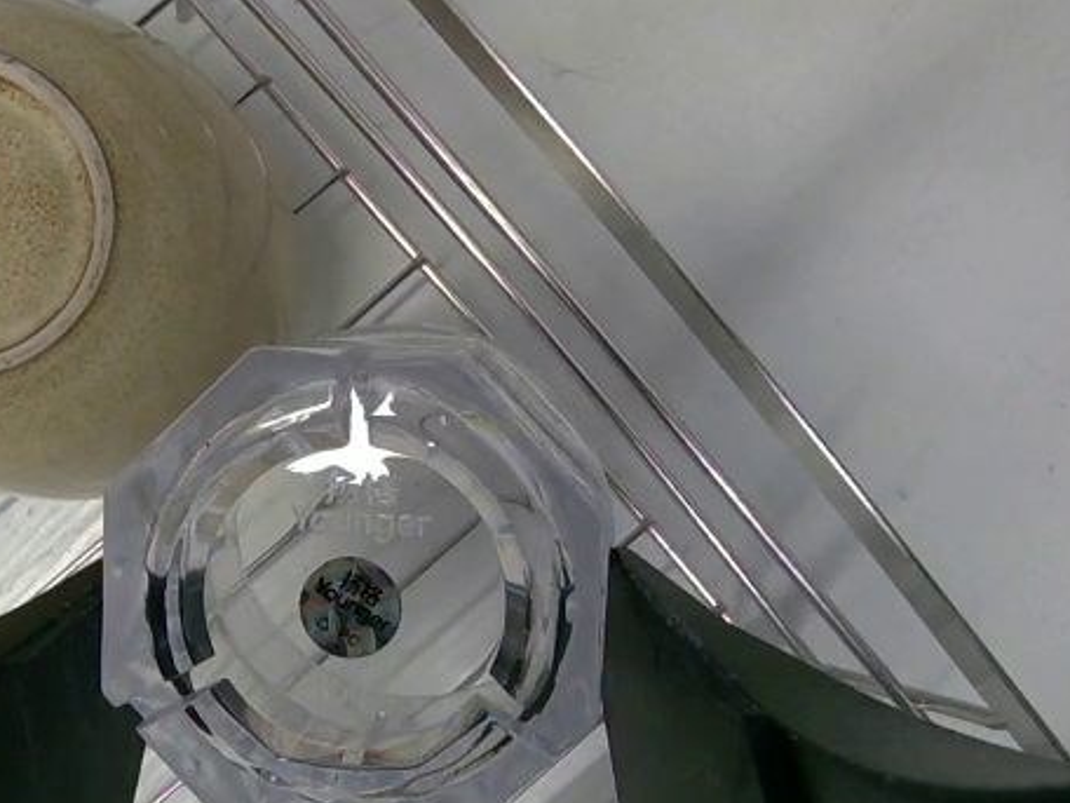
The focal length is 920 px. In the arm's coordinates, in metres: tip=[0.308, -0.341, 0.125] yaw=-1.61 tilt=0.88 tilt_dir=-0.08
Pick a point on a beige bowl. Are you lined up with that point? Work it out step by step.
Beige bowl: at (17, 224)
Where the gripper would land, going straight down: (382, 563)
Error right in the picture ≈ -0.067 m
Error up in the picture ≈ 0.058 m
Picture right, in the arm's axes = (cos(yaw), sin(yaw)) = (cos(-1.61), sin(-1.61)) = (-0.039, -0.999)
Picture up, in the arm's axes = (-sin(yaw), cos(yaw)) = (0.999, -0.039)
Move = error right × picture right + error up × picture up = -0.067 × (-0.039, -0.999) + 0.058 × (0.999, -0.039) = (0.061, 0.065) m
Goal = tip + move = (0.308, -0.341) + (0.061, 0.065) = (0.369, -0.276) m
Distance to move = √(0.061² + 0.065²) = 0.089 m
Lined up (within 0.02 m)? 0.089 ≥ 0.02, so no
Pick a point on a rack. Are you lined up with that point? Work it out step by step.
Rack: at (733, 541)
Where the gripper would land, going straight down: (382, 563)
Error right in the picture ≈ 0.101 m
Error up in the picture ≈ -0.006 m (measured in the arm's xy plane; from this camera angle, the point appears above the landing spot)
Picture right, in the arm's axes = (cos(yaw), sin(yaw)) = (cos(-1.61), sin(-1.61)) = (-0.039, -0.999)
Picture up, in the arm's axes = (-sin(yaw), cos(yaw)) = (0.999, -0.039)
Move = error right × picture right + error up × picture up = 0.101 × (-0.039, -0.999) + (-0.006) × (0.999, -0.039) = (-0.010, -0.101) m
Goal = tip + move = (0.308, -0.341) + (-0.010, -0.101) = (0.298, -0.442) m
Distance to move = √((-0.010)² + (-0.101)²) = 0.101 m
Lined up (within 0.02 m)? 0.101 ≥ 0.02, so no
